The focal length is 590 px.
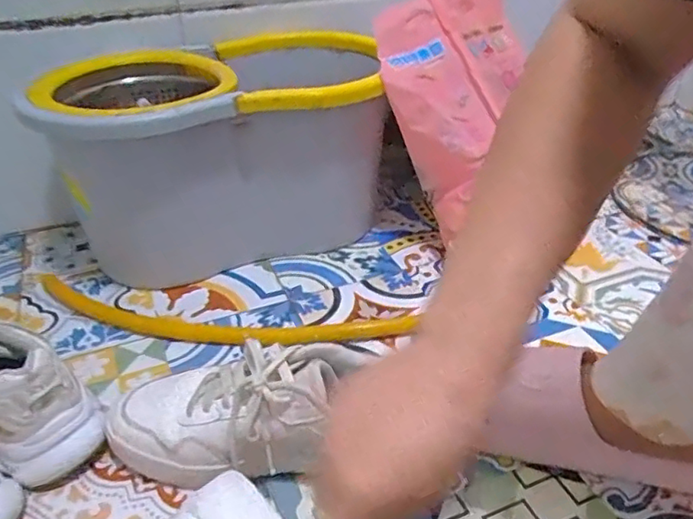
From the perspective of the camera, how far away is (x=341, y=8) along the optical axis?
82.4 cm

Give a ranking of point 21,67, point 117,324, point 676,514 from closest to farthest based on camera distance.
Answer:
point 676,514 → point 117,324 → point 21,67

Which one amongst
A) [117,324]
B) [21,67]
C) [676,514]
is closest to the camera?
[676,514]

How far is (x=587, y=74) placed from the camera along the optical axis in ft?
1.03

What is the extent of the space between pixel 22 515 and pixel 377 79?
0.53 m

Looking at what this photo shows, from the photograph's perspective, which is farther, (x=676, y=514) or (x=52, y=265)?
(x=52, y=265)

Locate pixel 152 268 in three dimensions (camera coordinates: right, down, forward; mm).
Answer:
(-256, 12, 771)

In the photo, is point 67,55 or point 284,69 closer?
point 67,55

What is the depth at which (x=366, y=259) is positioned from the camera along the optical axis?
2.476ft

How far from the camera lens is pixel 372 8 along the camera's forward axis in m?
0.85

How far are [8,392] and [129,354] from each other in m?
0.17

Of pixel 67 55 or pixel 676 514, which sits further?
pixel 67 55

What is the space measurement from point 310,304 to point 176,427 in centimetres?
25.1

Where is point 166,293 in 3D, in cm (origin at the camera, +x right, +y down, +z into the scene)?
(-21.4, 4.1, 69.8)

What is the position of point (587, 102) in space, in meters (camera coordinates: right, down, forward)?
(0.131, -0.085, 0.318)

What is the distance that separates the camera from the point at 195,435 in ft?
1.53

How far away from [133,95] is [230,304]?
304 millimetres

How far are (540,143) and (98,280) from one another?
593 mm

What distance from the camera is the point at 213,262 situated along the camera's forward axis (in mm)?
803

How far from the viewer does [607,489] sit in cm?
47.8

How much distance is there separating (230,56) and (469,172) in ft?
1.16

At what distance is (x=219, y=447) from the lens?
0.47m

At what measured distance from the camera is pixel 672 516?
458 millimetres
